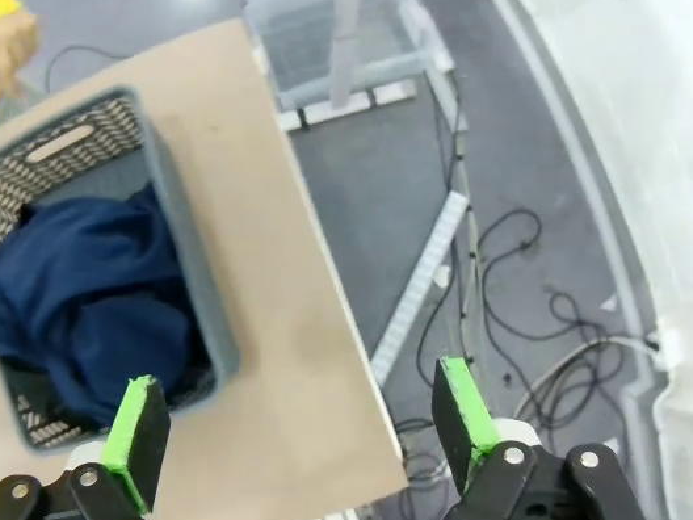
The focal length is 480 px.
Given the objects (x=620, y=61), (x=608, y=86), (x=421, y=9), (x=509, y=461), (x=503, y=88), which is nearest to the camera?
(x=509, y=461)

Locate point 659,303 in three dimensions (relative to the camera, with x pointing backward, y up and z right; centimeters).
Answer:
(-129.4, -13.9, 99.9)

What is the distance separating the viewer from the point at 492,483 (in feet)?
0.28

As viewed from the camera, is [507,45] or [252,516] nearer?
[252,516]

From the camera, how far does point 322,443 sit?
484mm

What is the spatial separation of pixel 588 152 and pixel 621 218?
0.24 meters

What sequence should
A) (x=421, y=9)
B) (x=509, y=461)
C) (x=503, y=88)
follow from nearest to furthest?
(x=509, y=461), (x=421, y=9), (x=503, y=88)

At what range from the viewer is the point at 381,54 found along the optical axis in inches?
59.33

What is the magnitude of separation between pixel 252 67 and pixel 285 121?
92.5 cm

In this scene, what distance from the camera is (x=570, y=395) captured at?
4.470 ft

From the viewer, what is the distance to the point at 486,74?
4.872ft

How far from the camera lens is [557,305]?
1.40 metres

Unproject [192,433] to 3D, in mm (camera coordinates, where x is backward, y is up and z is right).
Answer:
(-481, -191, -167)

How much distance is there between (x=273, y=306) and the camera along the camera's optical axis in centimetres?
50.0

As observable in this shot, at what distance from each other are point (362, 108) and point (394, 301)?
60.0 centimetres

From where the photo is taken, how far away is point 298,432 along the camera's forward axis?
0.48m

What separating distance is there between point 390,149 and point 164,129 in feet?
3.31

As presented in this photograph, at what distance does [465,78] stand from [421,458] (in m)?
1.21

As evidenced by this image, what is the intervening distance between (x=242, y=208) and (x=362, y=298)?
91.2cm

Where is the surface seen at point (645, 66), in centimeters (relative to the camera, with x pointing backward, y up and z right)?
(-103.3, 51.4, 80.7)

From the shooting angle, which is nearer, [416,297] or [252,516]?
[252,516]

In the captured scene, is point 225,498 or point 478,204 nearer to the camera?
point 225,498

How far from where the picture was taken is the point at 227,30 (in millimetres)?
538
